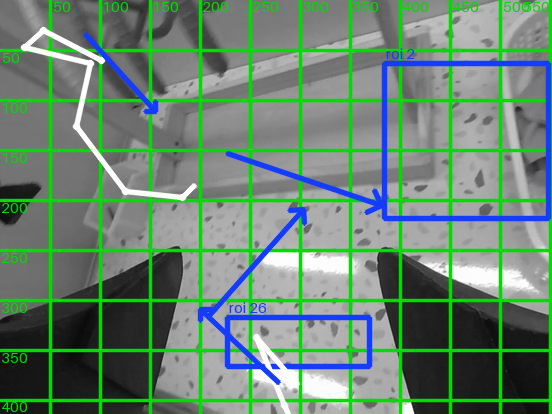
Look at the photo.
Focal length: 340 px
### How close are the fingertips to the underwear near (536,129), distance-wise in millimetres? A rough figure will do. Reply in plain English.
The gap between the jaw tips and the underwear near (536,129) is about 398 mm.

